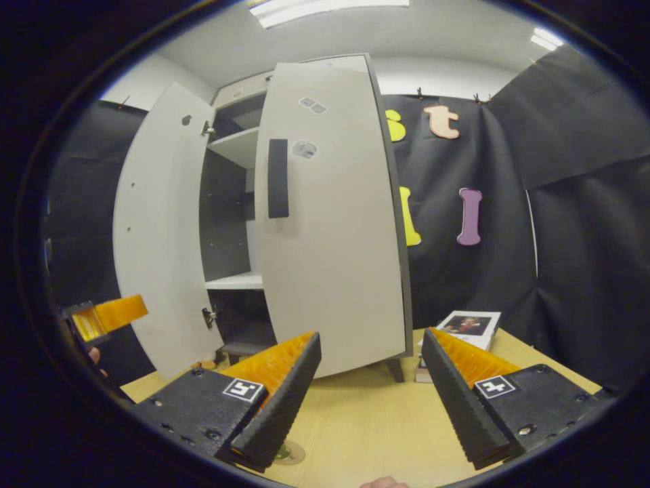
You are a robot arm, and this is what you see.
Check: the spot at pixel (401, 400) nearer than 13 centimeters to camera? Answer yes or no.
No.
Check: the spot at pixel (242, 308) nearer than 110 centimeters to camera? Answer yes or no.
Yes.
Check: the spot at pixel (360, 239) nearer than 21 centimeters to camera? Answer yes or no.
No.
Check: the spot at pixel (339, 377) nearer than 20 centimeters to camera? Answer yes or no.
No.
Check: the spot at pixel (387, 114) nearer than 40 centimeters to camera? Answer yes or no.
No.
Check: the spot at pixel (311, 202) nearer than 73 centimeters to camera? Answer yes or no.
Yes.
